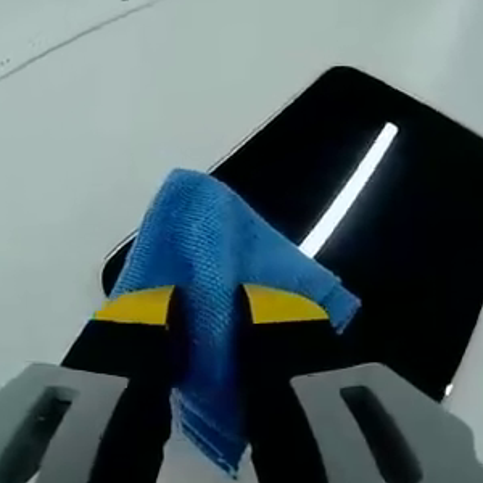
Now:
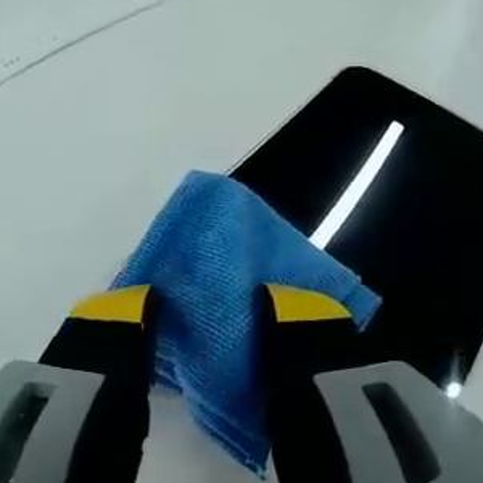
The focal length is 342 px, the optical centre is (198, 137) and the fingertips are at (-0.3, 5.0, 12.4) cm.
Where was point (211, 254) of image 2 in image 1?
[195, 252]
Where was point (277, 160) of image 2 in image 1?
[263, 157]
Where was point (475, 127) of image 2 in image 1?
[465, 129]
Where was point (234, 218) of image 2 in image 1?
[216, 217]
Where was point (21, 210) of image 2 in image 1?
[10, 209]
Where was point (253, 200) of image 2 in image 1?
[234, 200]
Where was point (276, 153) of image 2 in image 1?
[260, 151]
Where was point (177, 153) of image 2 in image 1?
[163, 154]
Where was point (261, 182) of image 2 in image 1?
[243, 181]
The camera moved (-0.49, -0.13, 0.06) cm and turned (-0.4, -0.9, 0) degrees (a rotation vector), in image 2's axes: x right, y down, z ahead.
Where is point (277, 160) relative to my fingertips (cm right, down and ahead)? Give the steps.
Match in image 1: (263, 157)
Lens distortion: small
Without the rotation = (263, 157) rotated by (0.4, 0.9, 0) degrees = (269, 155)
Parallax in x = 269 - 277 = -8 px, too small to triangulate
Depth ≈ 17.8 cm
Right of the camera = (x - centre x) · depth / focal length = (277 - 198) · 17.8 / 342 = 4.1 cm
Down from the camera = (y - centre y) · depth / focal length = (160 - 137) · 17.8 / 342 = 1.2 cm
From the fingertips = (right, down, depth) - fingertips = (4.1, 1.2, 17.8) - (-0.3, 5.0, 12.4) = (4.4, -3.8, 5.4) cm
If I closed now, would that point be between the fingertips? no
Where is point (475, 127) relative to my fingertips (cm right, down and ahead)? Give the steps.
Match in image 1: (465, 129)
Lens distortion: too large to triangulate
Depth ≈ 18.4 cm
Right of the camera ≈ 19.9 cm
Down from the camera ≈ -0.7 cm
From the fingertips = (right, down, depth) - fingertips = (19.9, -0.7, 18.4) - (-0.3, 5.0, 12.4) = (20.2, -5.7, 6.0) cm
If I closed now, would that point be between the fingertips? no
